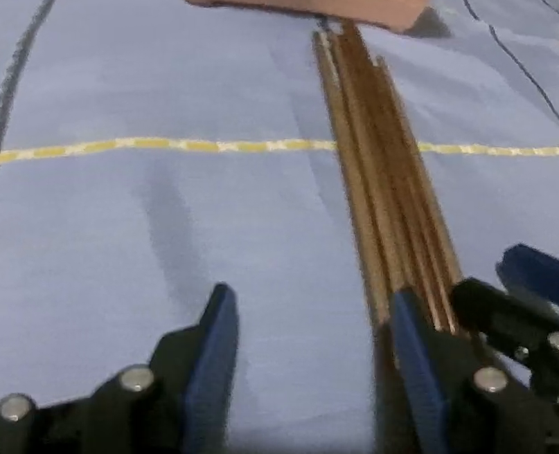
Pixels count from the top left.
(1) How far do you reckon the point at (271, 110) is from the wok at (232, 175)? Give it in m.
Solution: I don't see a wok.
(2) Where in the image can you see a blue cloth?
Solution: (98, 50)
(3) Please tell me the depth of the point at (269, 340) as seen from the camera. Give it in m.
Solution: roughly 0.133 m
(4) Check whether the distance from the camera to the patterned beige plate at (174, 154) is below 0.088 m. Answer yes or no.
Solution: This photo doesn't show any patterned beige plate.
